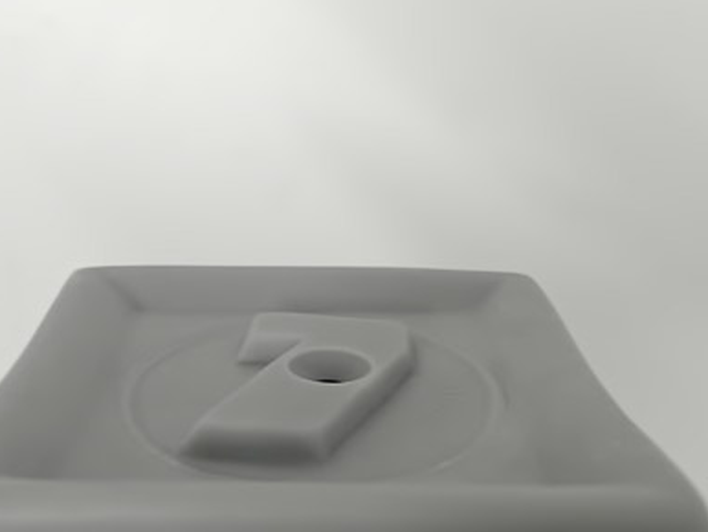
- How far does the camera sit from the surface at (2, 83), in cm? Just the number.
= 23.3
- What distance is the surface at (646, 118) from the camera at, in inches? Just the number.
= 9.4
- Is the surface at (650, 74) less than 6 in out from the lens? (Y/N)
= N
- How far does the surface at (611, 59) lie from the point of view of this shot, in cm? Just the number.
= 23.6
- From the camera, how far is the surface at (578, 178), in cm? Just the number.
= 24.3
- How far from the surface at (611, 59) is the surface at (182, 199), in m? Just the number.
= 0.114
